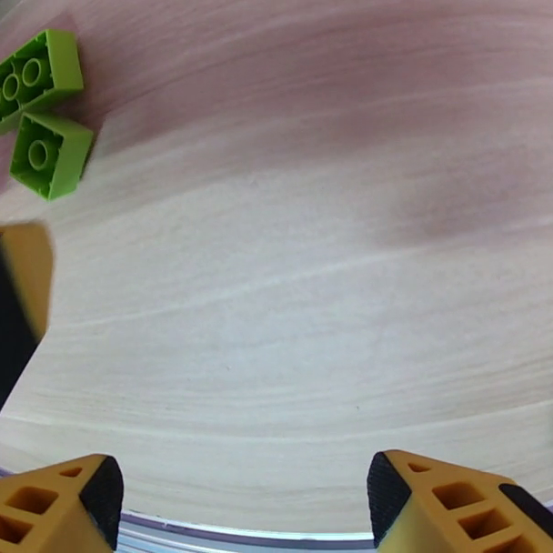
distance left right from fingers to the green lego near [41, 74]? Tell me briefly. Should be 87 mm left.
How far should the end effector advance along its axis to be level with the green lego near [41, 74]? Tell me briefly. Something like 97 mm.
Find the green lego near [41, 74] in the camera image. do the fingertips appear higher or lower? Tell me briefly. The fingertips are lower in the camera image.
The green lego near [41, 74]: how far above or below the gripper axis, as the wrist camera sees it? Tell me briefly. 108 mm up in the tool frame.
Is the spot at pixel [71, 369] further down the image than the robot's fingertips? No.
